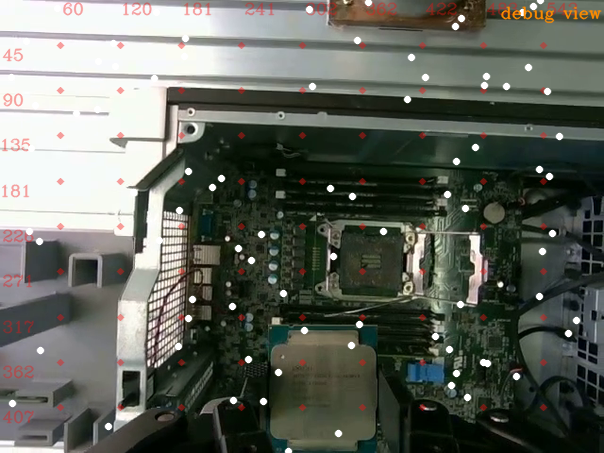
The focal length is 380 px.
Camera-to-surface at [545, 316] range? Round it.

37 cm or so.

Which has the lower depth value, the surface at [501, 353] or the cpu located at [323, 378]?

That would be the cpu located at [323, 378].

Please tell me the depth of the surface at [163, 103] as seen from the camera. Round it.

Somewhere near 20 cm.

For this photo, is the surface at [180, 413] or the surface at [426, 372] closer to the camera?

That would be the surface at [180, 413].

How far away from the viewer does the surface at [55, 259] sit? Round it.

It's roughly 37 cm from the lens.

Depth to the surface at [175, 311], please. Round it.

29 cm from the camera.

